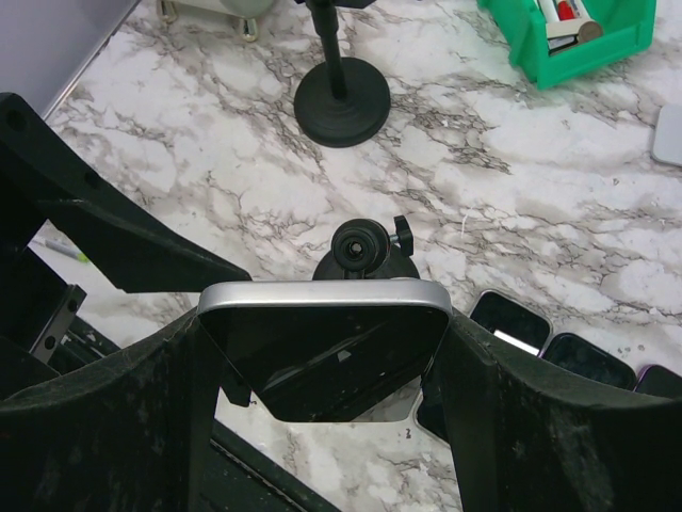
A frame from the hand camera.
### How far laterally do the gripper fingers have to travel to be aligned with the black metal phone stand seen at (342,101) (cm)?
It comes to 0.6 cm to the right.

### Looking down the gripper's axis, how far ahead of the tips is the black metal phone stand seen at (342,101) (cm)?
About 35.5 cm along the axis.

